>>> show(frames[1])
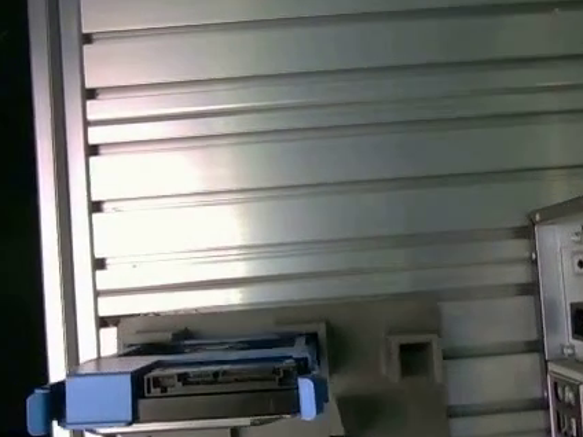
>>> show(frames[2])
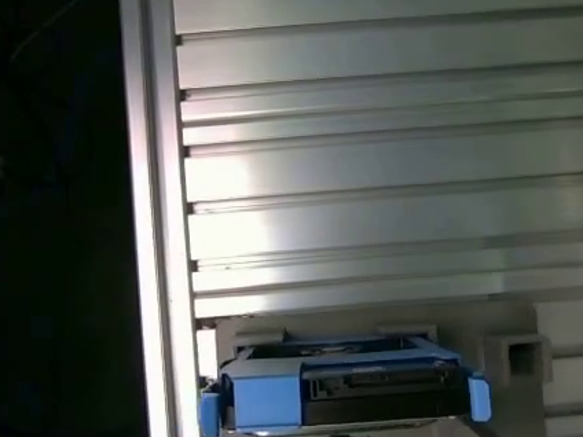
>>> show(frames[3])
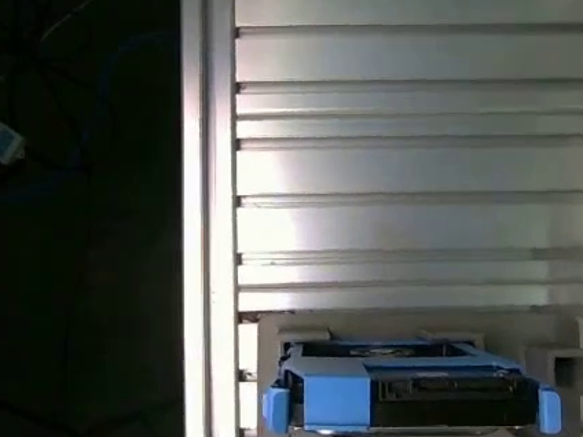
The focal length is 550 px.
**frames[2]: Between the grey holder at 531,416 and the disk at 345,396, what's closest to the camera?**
The disk

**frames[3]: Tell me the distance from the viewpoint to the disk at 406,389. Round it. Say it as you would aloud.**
Twenty-one centimetres

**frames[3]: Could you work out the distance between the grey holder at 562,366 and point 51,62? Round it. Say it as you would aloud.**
One hundred twenty-six centimetres

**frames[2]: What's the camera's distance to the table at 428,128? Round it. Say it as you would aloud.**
Thirty-eight centimetres

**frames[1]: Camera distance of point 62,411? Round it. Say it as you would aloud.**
Twenty-two centimetres

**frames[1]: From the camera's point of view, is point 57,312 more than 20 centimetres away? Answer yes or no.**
Yes

